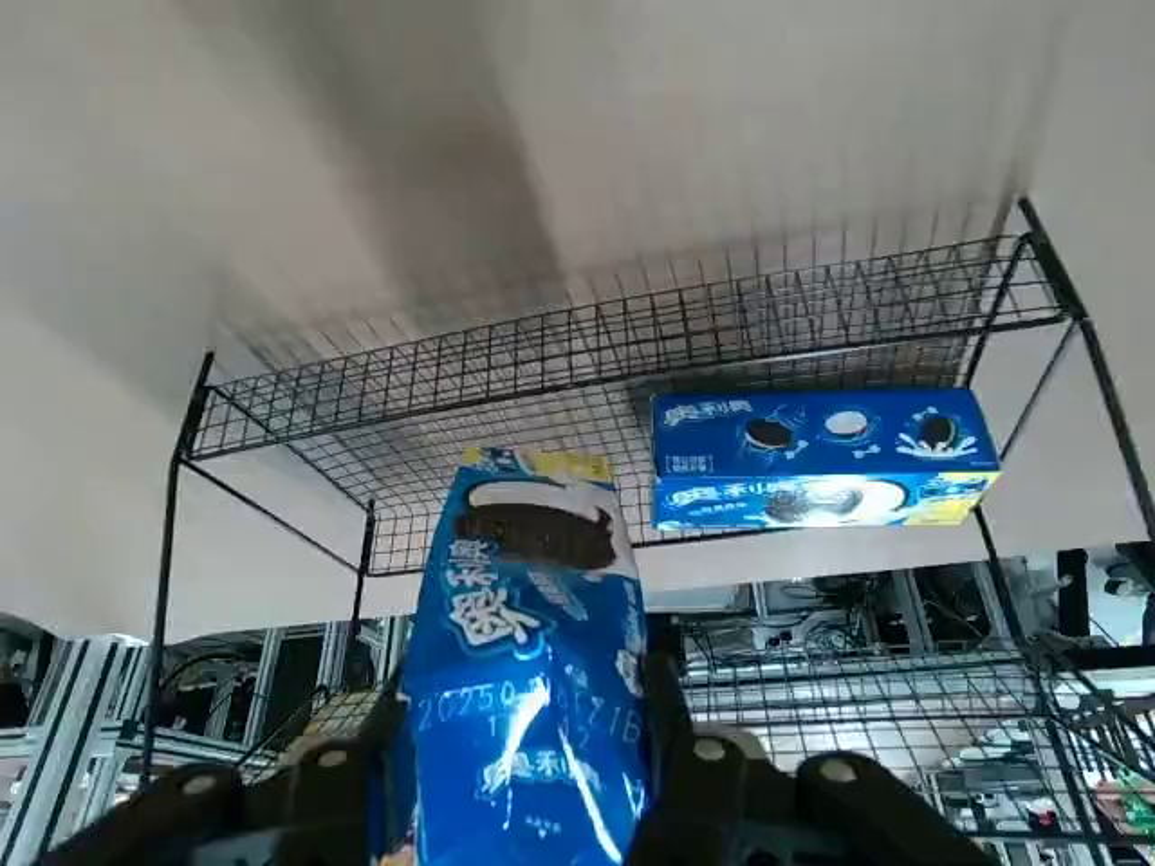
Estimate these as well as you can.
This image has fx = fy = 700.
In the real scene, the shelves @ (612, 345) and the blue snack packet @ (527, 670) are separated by 24.6 cm, point to point.
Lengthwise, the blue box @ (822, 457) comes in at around 17.1 cm.
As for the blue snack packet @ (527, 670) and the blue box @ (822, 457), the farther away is the blue box.
